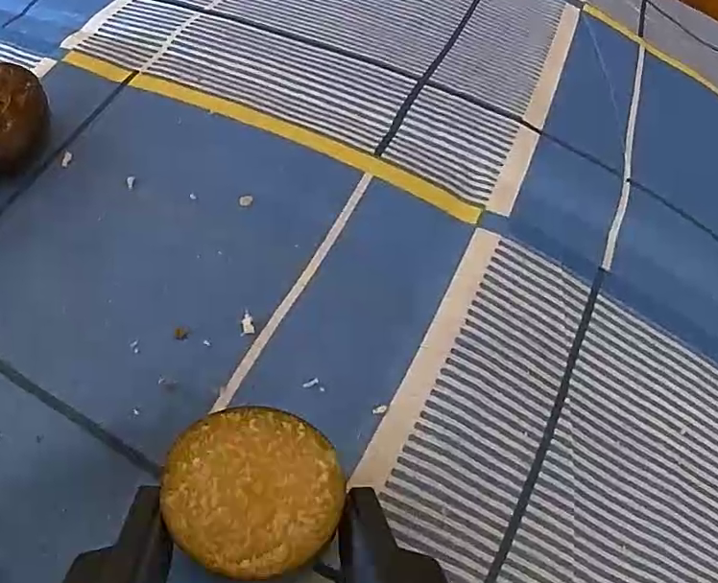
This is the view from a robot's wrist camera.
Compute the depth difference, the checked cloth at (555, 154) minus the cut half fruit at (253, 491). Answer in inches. It's 3.6 in deeper.
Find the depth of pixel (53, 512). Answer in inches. It's about 4.5 in away.
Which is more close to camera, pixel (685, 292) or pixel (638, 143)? Pixel (685, 292) is closest.
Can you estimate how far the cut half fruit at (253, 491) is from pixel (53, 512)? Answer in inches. Close to 2.1 in.
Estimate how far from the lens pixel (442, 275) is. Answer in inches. Around 6.4 in.
